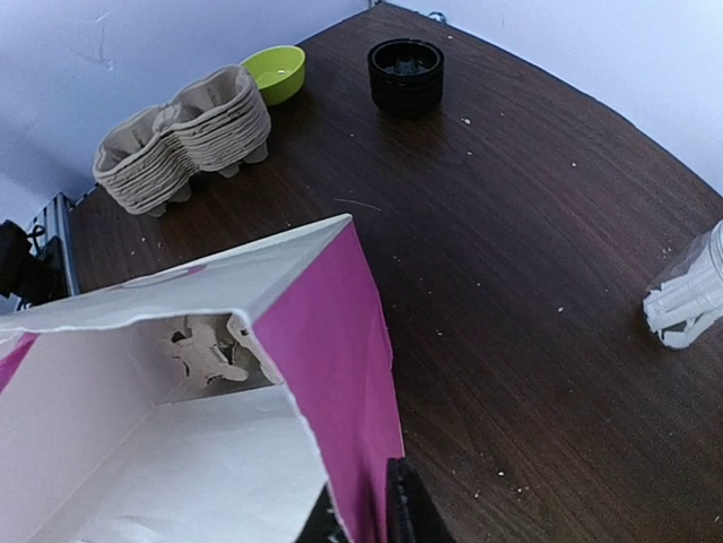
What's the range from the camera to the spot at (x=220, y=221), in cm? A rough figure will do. Close to 42 centimeters.
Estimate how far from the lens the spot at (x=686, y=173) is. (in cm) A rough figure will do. Estimated at 35 centimeters.
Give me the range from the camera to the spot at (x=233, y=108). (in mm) I'd say 354 millimeters.
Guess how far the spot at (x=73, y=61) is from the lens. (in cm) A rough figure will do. Roughly 41 centimeters from the viewpoint.
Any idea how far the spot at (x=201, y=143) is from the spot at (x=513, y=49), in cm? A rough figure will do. Around 47 centimeters, point to point.
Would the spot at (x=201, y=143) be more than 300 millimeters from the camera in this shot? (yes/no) yes
